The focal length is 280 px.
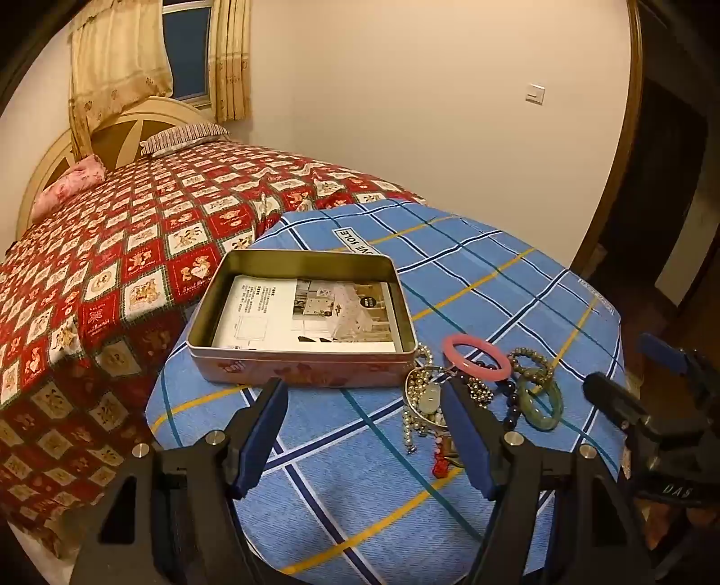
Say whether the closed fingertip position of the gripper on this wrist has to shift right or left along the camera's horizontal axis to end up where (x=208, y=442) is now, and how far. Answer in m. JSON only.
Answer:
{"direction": "left", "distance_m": 0.047}

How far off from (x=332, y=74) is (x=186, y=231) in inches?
73.35

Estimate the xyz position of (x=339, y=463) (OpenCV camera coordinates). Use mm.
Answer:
(-18, 115, 185)

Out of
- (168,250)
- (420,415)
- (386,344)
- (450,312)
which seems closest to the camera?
(420,415)

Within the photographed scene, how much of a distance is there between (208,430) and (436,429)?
19.0cm

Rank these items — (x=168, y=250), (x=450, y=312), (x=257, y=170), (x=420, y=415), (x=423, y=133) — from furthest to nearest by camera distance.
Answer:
(x=423, y=133) → (x=257, y=170) → (x=168, y=250) → (x=450, y=312) → (x=420, y=415)

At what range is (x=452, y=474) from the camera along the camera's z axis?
0.182 m

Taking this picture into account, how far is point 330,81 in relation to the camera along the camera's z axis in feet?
4.911

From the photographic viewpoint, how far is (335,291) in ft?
1.092

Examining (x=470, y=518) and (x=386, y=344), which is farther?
(x=386, y=344)

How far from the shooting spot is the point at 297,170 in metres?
0.725

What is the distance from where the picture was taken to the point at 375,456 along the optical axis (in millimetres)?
194

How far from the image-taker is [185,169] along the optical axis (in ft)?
2.806

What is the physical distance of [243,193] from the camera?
22.09 inches

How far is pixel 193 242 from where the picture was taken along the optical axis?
0.407 metres

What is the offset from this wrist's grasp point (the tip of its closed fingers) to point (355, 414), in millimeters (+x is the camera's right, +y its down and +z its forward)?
(-6, 53, 92)

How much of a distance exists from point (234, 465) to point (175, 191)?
2.925 ft

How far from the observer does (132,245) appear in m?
0.391

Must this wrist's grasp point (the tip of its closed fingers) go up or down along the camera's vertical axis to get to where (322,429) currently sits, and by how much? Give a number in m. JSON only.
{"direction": "down", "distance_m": 0.061}

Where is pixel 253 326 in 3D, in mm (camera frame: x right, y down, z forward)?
(-115, 17, 275)

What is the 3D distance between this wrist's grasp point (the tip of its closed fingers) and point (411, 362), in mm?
104

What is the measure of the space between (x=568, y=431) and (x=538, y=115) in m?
1.318

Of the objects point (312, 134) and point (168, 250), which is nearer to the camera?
point (168, 250)

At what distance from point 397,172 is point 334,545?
177.2 centimetres

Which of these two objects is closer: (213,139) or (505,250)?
(505,250)

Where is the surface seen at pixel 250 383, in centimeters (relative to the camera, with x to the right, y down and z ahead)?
(-9.9, 6.4, 22.5)

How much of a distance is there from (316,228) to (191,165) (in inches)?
38.12
